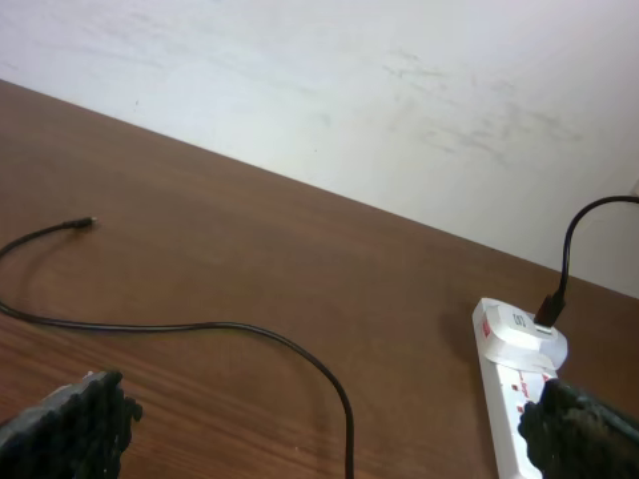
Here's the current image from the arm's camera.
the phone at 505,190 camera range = No phone visible.
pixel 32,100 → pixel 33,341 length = 0.469 m.
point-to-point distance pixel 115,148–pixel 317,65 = 0.280 m.
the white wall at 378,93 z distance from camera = 0.558 m.
